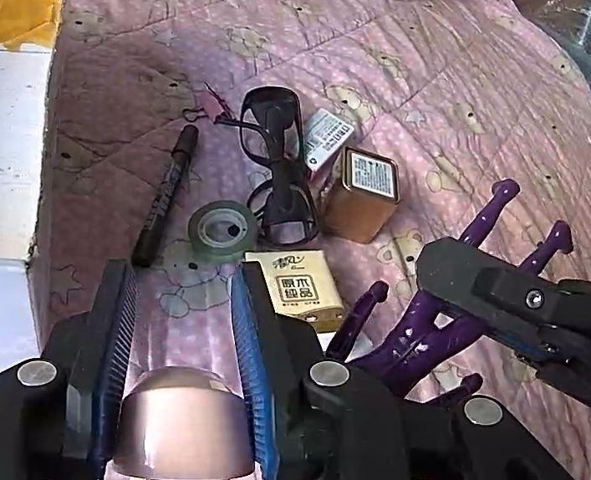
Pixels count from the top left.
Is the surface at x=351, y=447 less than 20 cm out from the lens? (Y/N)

Y.

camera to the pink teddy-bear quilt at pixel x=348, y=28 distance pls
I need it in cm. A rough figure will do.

Roughly 61 cm.

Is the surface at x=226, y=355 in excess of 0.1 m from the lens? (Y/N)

Y.

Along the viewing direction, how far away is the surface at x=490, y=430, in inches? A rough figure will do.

Roughly 3 in.

